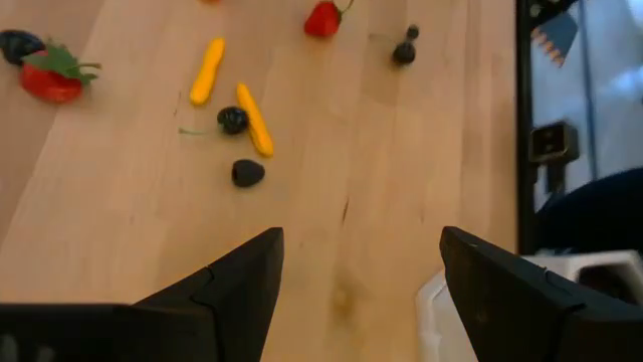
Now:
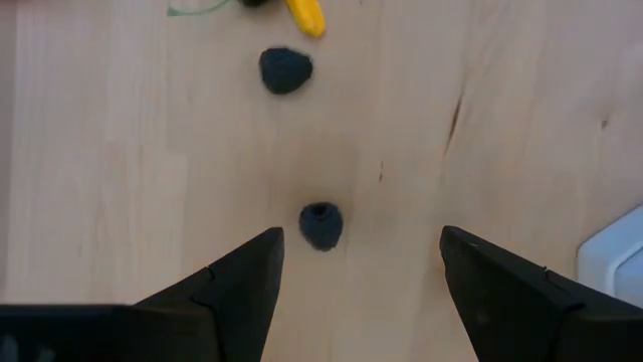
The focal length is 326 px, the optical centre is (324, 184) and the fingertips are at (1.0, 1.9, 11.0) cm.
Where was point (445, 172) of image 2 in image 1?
[341, 243]
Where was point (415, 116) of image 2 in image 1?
[322, 207]
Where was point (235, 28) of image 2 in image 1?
[218, 147]
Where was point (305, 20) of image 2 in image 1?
[262, 147]
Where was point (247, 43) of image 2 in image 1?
[224, 157]
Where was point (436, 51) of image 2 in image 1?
[334, 170]
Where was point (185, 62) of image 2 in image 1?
[181, 164]
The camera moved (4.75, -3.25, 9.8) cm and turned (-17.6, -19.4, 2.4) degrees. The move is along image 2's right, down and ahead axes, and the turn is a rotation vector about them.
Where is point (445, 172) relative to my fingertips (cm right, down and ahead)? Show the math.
In image 1: (341, 243)
Lens distortion: small
Corrected for the turn = (341, 243) rotated by (17.6, 19.4, -2.4) degrees = (459, 138)
Shift in y = 138 − 172 = -34 px
Pixels from centre = 138 − 184 = -46 px
Depth = (focal length × move down − pixels from centre × move ahead) ÷ shift = (326 × (-3.25) − (-46) × 9.8) ÷ (-34) = (-1059.5 − (-450.8)) ÷ (-34) = -608.7 ÷ (-34) = 17.9 cm
Right of the camera = (x − centre x) × depth ÷ focal length = (445 − 324) × 17.9 ÷ 326 = 6.6 cm
Down from the camera = (y − centre y) × depth ÷ focal length = (172 − 184) × 17.9 ÷ 326 = -0.7 cm
From the fingertips = (right, down, depth) − fingertips = (6.6, -0.7, 17.9) − (1.0, 1.9, 11.0) = (5.6, -2.6, 6.9) cm
Between the fingers? no
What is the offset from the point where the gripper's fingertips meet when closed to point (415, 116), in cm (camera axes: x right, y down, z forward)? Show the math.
In image 1: (322, 207)
Lens distortion: small
Corrected for the turn = (322, 207) rotated by (17.6, 19.4, -2.4) degrees = (438, 100)
Shift in x = 438 − 415 = 23 px
Pixels from centre = 438 − 324 = 114 px
Depth = (focal length × move right − pixels from centre × move ahead) ÷ shift = (326 × 4.75 − 114 × 9.8) ÷ 23 = (1548.5 − 1117.2) ÷ 23 = 431.3 ÷ 23 = 18.8 cm
Right of the camera = (x − centre x) × depth ÷ focal length = (415 − 324) × 18.8 ÷ 326 = 5.2 cm
Down from the camera = (y − centre y) × depth ÷ focal length = (116 − 184) × 18.8 ÷ 326 = -3.9 cm
From the fingertips = (right, down, depth) − fingertips = (5.2, -3.9, 18.8) − (1.0, 1.9, 11.0) = (4.2, -5.8, 7.8) cm
Between the fingers? no
